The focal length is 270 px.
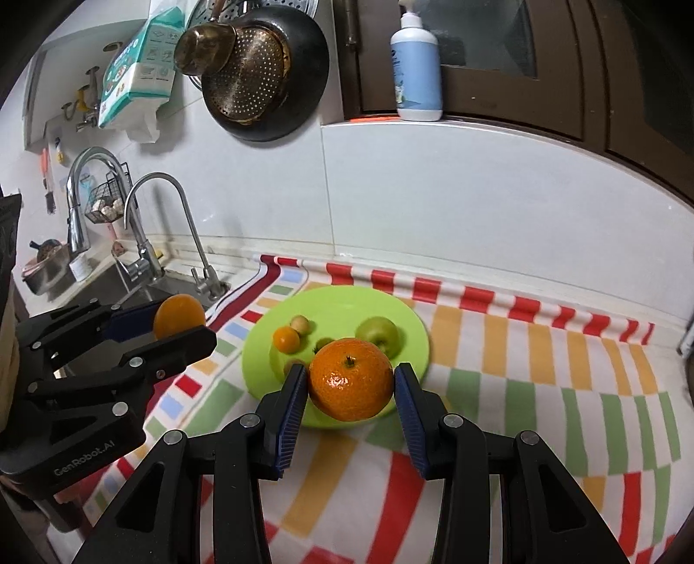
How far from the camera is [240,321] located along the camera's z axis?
1.219 ft

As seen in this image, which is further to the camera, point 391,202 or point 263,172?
point 263,172

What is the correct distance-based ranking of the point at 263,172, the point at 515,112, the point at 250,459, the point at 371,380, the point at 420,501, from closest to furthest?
the point at 250,459
the point at 371,380
the point at 420,501
the point at 515,112
the point at 263,172

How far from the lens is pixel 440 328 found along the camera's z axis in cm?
33.7

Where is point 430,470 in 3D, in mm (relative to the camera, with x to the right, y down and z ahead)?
(22, 48, 62)

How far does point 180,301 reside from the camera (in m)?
0.12

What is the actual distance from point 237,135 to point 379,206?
0.834 ft

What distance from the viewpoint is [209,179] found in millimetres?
430

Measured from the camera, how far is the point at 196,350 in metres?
0.12

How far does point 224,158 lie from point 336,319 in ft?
1.14

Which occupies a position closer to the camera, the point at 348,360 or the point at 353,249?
the point at 348,360

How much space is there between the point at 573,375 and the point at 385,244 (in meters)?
0.33

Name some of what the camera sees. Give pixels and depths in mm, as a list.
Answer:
- striped cloth (542, 390): 237 mm
- small orange fruit (286, 340): 302 mm
- stemmed mandarin (351, 378): 106 mm
- green apple (377, 333): 277 mm

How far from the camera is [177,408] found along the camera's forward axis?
0.25 m

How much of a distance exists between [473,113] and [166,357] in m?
0.42

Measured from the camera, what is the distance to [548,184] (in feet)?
0.77

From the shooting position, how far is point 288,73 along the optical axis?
23.1 cm

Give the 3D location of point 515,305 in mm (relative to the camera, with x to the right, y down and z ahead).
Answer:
(226, 10, 318)
